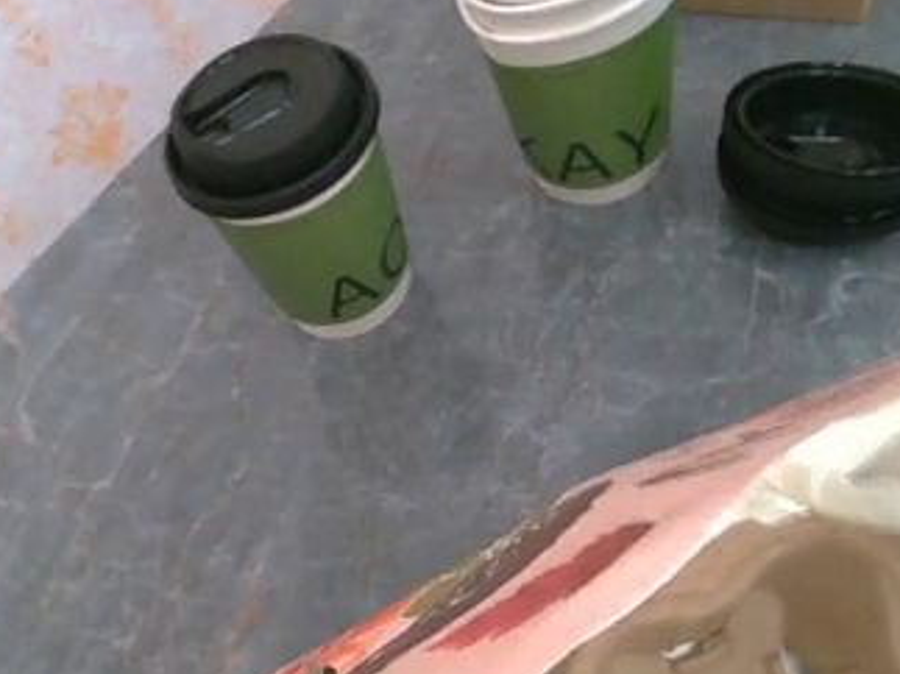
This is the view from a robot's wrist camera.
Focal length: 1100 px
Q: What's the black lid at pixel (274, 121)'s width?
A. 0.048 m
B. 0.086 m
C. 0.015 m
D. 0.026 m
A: B
